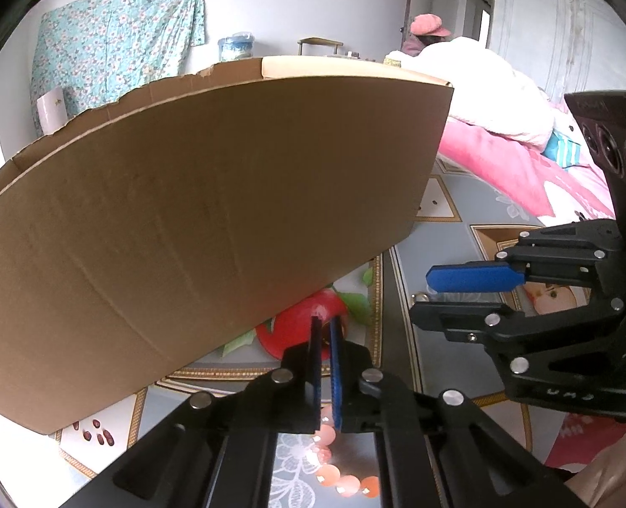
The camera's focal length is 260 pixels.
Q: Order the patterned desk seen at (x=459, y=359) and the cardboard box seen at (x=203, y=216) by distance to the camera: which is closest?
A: The cardboard box.
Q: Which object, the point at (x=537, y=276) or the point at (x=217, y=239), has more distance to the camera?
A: The point at (x=537, y=276).
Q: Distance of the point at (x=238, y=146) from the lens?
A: 6.2 centimeters.
